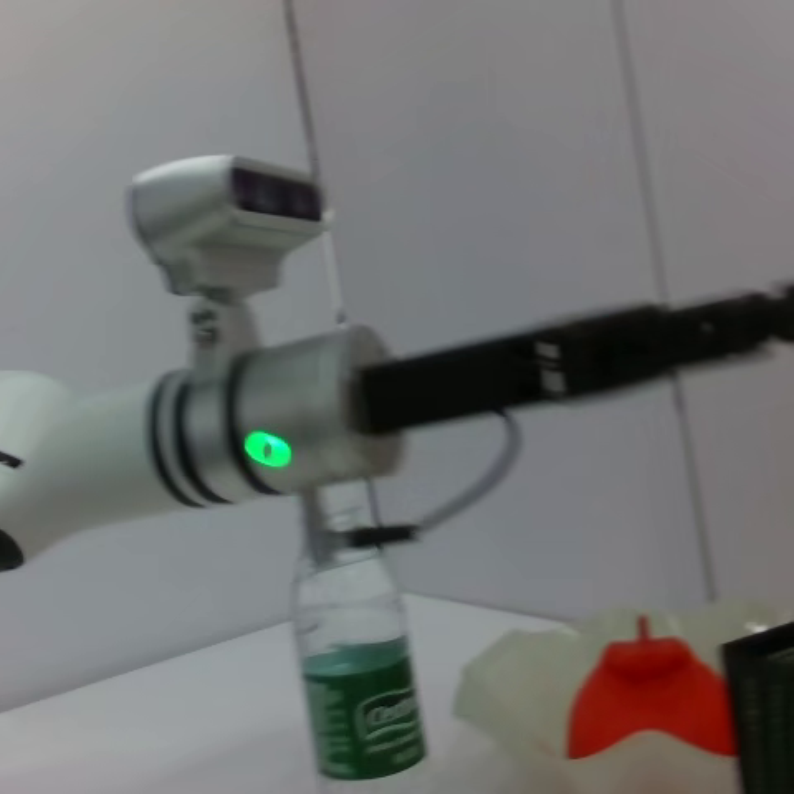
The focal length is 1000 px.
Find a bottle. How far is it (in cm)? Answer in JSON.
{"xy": [351, 627], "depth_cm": 50.3}
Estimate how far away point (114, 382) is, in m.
0.927
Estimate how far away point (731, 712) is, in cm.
35.5
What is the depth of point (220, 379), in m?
0.425
